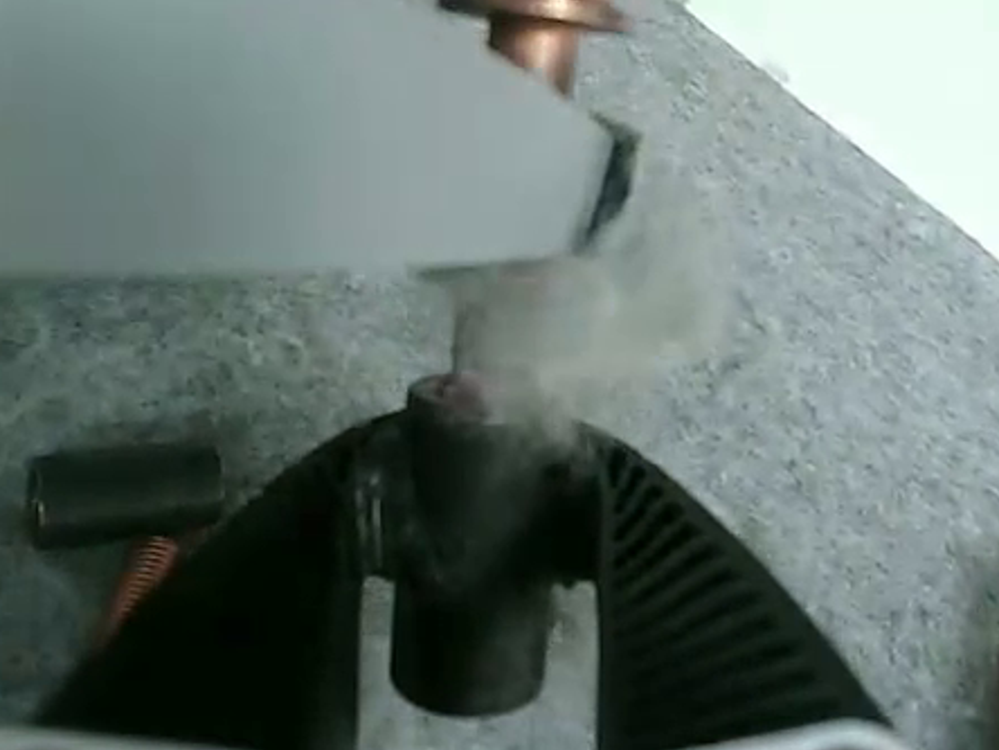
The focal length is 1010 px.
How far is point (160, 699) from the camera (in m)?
0.077
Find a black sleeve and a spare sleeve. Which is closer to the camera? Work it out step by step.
Black sleeve: pixel (464, 611), depth ≈ 10.6 cm
Spare sleeve: pixel (122, 496), depth ≈ 19.5 cm
Compare the depths: 10.6 < 19.5
Answer: black sleeve
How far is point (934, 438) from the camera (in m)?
0.342
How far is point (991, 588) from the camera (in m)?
0.301
